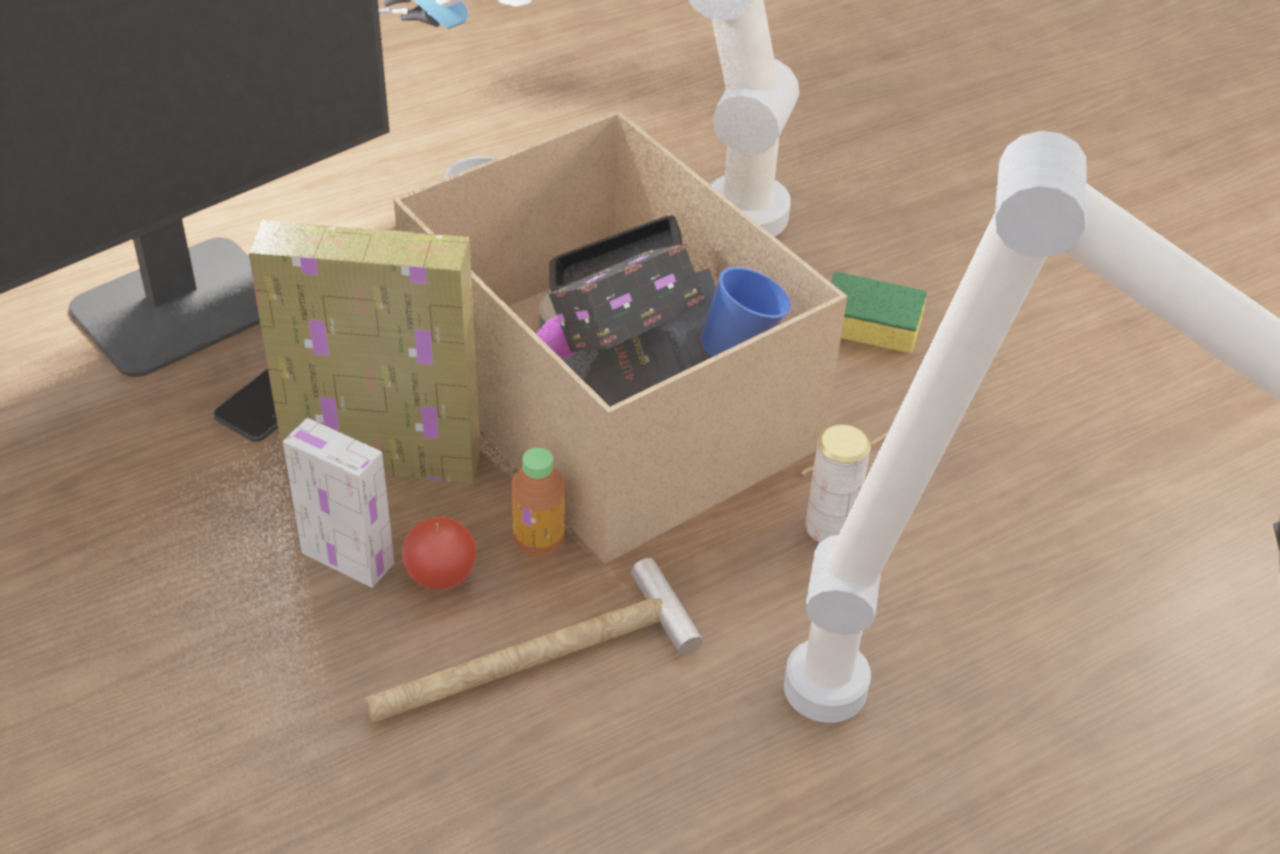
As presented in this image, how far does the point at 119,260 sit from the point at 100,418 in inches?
10.98

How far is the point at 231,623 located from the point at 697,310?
0.588m

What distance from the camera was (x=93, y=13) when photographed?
1695 mm

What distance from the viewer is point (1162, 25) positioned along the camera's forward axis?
252.2 centimetres

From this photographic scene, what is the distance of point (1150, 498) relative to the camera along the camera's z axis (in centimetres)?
182.4

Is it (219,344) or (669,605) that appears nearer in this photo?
(669,605)

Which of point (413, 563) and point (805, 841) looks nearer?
point (805, 841)

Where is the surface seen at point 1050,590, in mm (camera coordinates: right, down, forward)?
(424, 169, 1727)

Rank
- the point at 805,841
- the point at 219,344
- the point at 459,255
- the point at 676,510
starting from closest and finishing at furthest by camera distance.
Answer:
the point at 805,841, the point at 459,255, the point at 676,510, the point at 219,344

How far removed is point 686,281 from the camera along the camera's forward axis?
1716 mm

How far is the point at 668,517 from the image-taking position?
1755 mm

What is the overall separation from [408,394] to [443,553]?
0.581 feet

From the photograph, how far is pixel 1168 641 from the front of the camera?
5.525 ft

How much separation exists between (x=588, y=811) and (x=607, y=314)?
0.487 m

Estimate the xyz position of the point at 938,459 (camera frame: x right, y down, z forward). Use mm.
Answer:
(244, 27, 1367)

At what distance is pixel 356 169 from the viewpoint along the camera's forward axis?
86.73 inches

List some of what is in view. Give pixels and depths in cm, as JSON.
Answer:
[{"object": "can", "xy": [836, 479], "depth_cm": 168.5}, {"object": "box", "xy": [627, 299], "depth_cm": 168.3}]

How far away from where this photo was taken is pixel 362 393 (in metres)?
1.727
